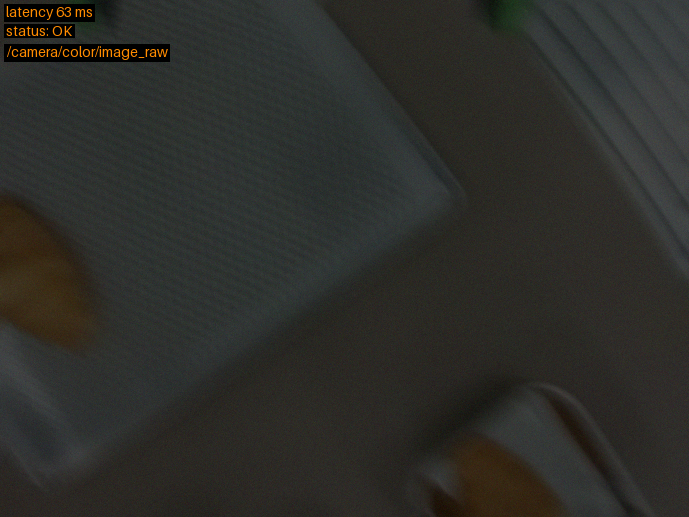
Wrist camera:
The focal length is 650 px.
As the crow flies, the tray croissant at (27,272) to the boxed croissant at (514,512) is 38.6 centimetres.
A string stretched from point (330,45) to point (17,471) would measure 42.8 centimetres.
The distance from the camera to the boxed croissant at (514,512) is 43.3 centimetres.
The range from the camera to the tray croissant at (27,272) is 42.1 centimetres.
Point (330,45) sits 46.3 centimetres from the camera.
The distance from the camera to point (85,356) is 46.9 centimetres.
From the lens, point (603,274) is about 47.3 centimetres away.
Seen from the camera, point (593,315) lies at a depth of 47.4 centimetres.
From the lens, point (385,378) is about 47.4 centimetres away.
